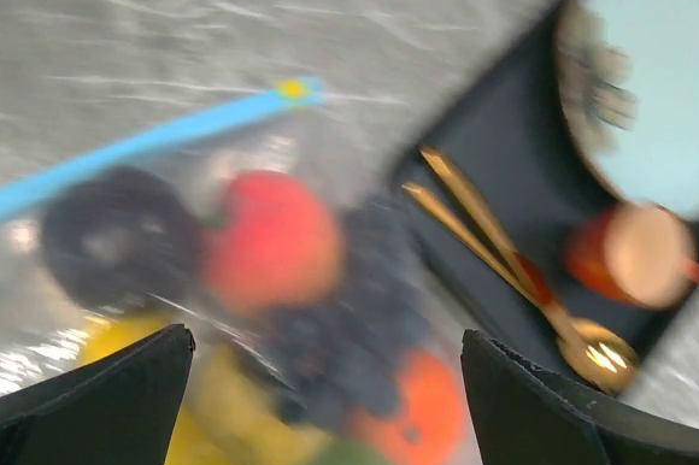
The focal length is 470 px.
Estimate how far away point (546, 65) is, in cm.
33.2
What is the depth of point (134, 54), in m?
0.252
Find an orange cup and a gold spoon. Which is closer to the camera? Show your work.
Orange cup: at (633, 254), depth ≈ 28.9 cm
Gold spoon: at (593, 351), depth ≈ 33.2 cm
Comparison: 28.9 < 33.2
Closer to the camera: orange cup
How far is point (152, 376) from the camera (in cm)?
11.8
